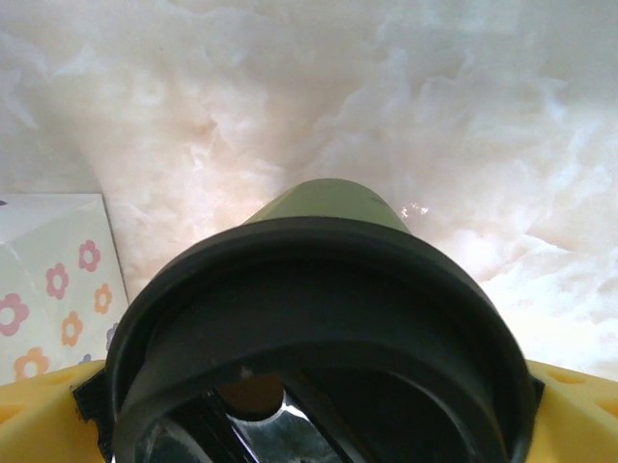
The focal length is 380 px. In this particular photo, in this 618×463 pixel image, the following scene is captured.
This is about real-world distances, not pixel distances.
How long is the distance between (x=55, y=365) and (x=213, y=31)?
0.486ft

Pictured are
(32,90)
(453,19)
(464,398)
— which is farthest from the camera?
(32,90)

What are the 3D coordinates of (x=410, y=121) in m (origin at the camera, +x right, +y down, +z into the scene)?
(0.043, -0.048, 0.158)

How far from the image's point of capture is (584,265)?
17.4 centimetres

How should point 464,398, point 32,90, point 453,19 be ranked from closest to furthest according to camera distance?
point 464,398 < point 453,19 < point 32,90

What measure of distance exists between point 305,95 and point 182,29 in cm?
5.6

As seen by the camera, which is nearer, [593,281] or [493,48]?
[493,48]

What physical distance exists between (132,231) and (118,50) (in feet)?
0.271

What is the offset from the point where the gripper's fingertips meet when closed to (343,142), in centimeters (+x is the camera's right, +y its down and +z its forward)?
(1.4, -7.6, 7.1)

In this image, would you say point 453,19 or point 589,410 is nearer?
point 589,410

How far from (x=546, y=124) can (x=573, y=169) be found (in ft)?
0.076

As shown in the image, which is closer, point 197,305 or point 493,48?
point 197,305

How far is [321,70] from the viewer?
0.508ft

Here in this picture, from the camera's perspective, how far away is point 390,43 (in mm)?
149

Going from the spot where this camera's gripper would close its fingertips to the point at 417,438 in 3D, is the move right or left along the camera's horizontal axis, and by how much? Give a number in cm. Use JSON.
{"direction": "right", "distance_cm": 2.1}

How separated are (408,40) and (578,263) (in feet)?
0.415

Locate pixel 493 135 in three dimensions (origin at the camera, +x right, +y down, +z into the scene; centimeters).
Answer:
(7.7, -4.2, 15.7)

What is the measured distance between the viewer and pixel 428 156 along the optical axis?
0.163 metres

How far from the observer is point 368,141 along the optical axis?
163 millimetres

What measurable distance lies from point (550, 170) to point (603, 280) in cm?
6.1

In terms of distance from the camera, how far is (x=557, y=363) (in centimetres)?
19.3

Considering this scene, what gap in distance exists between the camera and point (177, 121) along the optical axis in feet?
0.549

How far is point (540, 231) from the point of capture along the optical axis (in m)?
0.170

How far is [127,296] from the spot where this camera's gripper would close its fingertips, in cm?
14.8

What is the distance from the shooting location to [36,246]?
0.467 ft

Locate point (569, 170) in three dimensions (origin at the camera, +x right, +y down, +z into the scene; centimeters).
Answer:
(11.0, -2.8, 15.9)

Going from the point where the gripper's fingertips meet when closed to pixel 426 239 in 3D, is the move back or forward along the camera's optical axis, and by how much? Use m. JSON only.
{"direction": "forward", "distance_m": 0.083}
